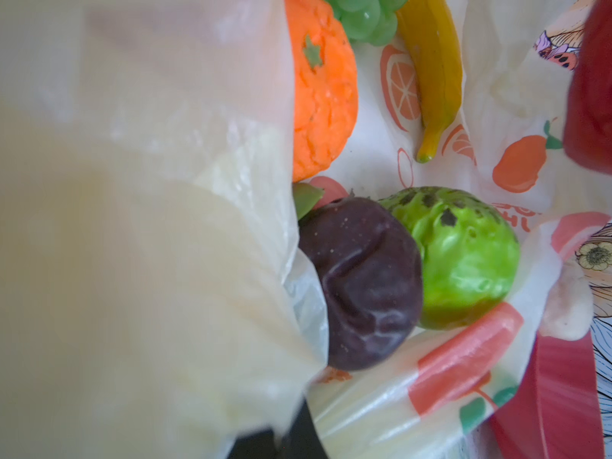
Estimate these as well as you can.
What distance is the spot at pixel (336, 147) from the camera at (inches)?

roughly 3.7 in

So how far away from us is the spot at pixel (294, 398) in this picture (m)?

roughly 0.068 m

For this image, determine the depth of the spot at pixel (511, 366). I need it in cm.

roughly 11.4 cm

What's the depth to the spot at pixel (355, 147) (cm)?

roughly 16.5 cm

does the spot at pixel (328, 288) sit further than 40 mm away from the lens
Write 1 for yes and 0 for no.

1

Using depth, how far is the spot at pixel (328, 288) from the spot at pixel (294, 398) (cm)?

roughly 3.1 cm

